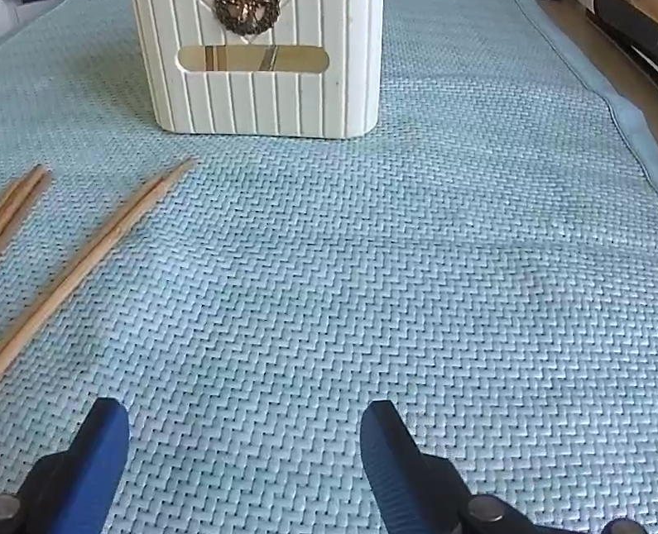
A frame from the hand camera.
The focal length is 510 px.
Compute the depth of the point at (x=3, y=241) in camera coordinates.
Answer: around 25.4 cm
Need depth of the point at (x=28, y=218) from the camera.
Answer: around 27.6 cm
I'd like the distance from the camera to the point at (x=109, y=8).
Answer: around 60.2 cm
